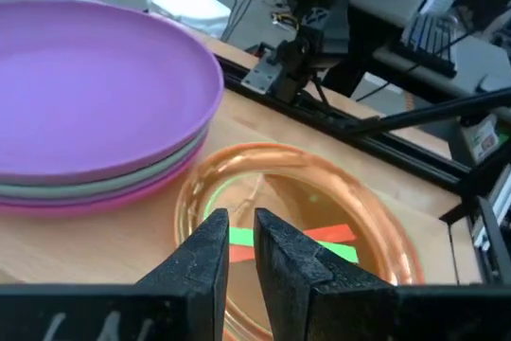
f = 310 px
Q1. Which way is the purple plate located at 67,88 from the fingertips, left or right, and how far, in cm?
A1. Left by 11.9 cm

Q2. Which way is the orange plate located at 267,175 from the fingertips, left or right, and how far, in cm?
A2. Right by 3.1 cm

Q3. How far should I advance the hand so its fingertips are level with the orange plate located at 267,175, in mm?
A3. 130 mm

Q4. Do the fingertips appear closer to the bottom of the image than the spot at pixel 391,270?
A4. No

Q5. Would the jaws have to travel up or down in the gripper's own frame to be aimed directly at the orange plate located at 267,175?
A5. Down

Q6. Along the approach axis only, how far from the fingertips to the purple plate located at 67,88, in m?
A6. 0.136 m

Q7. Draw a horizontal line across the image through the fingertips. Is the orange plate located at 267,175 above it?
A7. Yes

